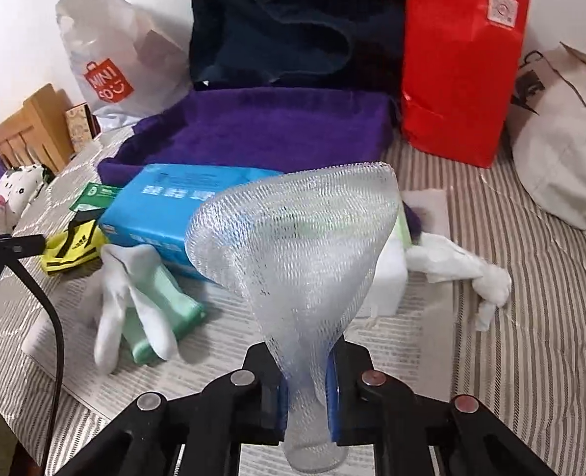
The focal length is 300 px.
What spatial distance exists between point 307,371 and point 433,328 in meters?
0.14

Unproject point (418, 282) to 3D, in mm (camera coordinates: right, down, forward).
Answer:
(93, 33, 210)

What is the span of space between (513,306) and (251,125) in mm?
373

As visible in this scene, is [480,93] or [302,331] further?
[480,93]

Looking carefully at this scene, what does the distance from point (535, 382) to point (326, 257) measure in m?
0.19

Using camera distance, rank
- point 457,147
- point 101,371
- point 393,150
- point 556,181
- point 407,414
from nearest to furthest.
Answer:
point 407,414
point 101,371
point 556,181
point 457,147
point 393,150

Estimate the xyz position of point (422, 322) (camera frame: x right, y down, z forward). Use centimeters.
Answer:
(8.9, 5.8, 18.9)

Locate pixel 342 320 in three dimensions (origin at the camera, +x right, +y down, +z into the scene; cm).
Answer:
(1.5, 2.6, 9.0)

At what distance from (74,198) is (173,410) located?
1.501 ft

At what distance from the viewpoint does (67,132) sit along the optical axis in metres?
0.78

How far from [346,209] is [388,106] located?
0.30 meters

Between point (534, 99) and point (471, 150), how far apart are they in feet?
0.37

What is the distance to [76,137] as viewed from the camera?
0.79m

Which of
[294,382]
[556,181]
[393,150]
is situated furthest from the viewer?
[393,150]

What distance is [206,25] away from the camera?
1.426 ft

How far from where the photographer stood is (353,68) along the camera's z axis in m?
0.32

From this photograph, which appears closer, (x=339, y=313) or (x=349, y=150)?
(x=339, y=313)

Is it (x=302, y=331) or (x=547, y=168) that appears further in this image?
(x=547, y=168)

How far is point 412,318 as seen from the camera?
19.2 centimetres

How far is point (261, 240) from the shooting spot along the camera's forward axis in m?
0.09

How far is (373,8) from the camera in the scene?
328mm

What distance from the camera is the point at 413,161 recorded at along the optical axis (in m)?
0.31

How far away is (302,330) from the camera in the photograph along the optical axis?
0.285 feet
